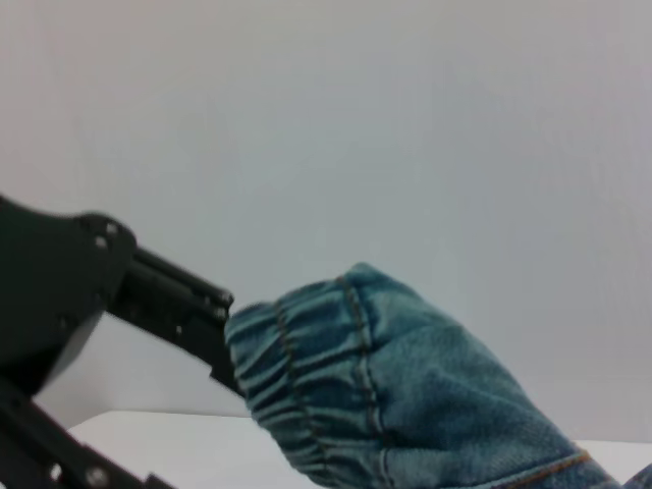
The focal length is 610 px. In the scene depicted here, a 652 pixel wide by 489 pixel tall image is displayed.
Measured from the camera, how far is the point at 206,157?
1.809 feet

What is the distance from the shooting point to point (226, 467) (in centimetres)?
55.5

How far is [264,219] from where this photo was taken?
1.764ft

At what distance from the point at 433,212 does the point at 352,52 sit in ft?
0.411

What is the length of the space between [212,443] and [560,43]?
1.558 ft

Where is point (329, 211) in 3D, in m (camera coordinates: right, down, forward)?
(-0.003, -0.028, 0.492)

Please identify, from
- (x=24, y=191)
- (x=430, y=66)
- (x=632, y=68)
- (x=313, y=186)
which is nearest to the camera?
(x=632, y=68)

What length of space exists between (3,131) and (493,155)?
56.6 centimetres

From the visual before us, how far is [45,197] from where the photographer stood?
701mm

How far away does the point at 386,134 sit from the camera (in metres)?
0.439

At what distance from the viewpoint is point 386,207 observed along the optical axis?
45.9 cm

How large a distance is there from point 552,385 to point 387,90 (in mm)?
236

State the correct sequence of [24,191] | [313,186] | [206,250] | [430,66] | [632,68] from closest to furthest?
[632,68]
[430,66]
[313,186]
[206,250]
[24,191]

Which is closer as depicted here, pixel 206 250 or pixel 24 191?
pixel 206 250

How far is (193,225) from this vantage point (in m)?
0.593

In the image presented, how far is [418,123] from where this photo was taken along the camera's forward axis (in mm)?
422

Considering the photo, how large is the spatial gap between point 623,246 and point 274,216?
275mm

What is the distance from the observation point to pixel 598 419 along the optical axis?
0.426 metres

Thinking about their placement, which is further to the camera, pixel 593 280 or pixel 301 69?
pixel 301 69

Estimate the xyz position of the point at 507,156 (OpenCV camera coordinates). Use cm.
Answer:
(11.1, -5.7, 39.3)

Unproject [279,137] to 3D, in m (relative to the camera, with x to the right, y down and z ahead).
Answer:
(-0.043, -0.088, 0.497)

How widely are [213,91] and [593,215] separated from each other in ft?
1.037

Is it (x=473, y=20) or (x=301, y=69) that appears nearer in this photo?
(x=473, y=20)
